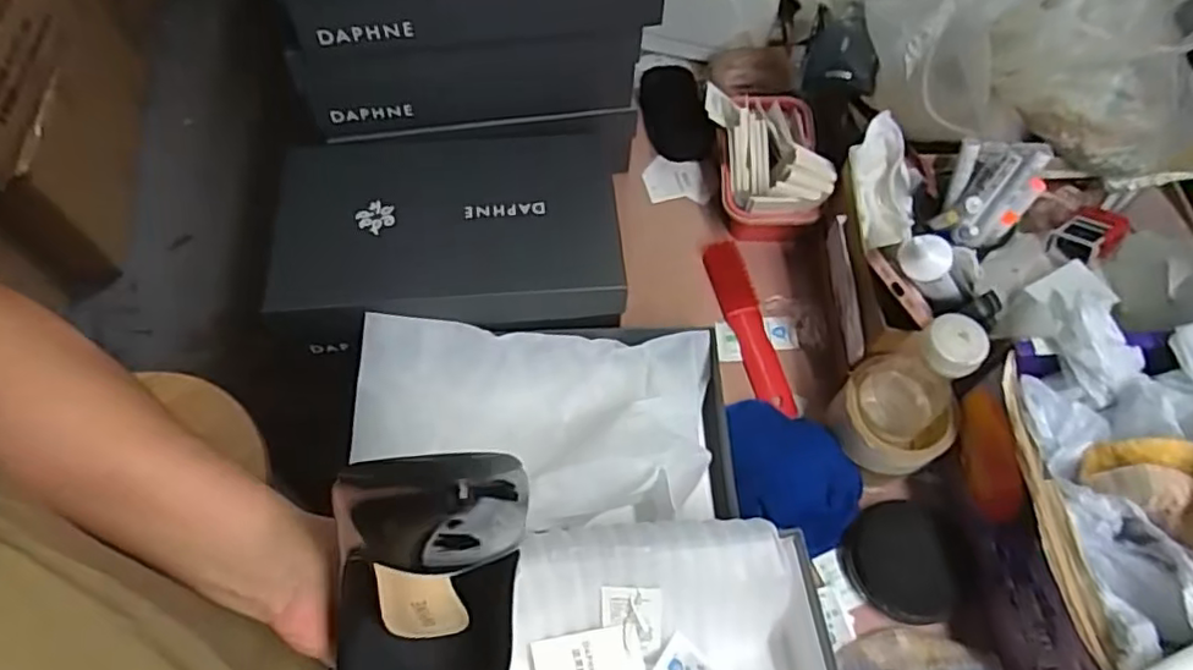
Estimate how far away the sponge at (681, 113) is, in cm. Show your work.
Opposite edges: (656, 65), (693, 161)
True span across the view ≈ 11.6 cm
Span in pixels = √((693 − 656)² + (161 − 65)²) = 103 px
Focal length ≈ 710 px
Depth = focal length × true span ÷ span in pixels = 710 × 11.6 ÷ 103 = 80.0 cm
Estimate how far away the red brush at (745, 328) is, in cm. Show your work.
Opposite edges: (717, 239), (782, 412)
True span across the view ≈ 17.7 cm
Span in pixels = √((782 − 717)² + (412 − 239)²) = 185 px
Depth = focal length × true span ÷ span in pixels = 710 × 17.7 ÷ 185 = 67.9 cm
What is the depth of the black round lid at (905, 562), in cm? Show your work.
Opposite edges: (899, 499), (900, 622)
True span across the view ≈ 9.7 cm
Span in pixels = √((900 − 899)² + (622 − 499)²) = 123 px
Depth = focal length × true span ÷ span in pixels = 710 × 9.7 ÷ 123 = 56.0 cm
